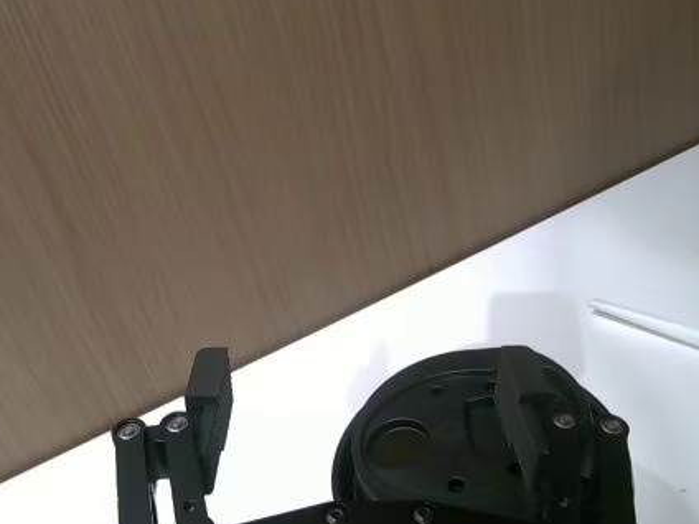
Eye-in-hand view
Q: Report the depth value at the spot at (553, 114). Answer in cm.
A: 47.6
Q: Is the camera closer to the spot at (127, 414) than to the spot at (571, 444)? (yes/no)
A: No.
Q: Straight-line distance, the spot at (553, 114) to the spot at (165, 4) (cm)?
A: 28.7
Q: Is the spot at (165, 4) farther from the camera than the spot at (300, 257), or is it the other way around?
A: spot at (300, 257)
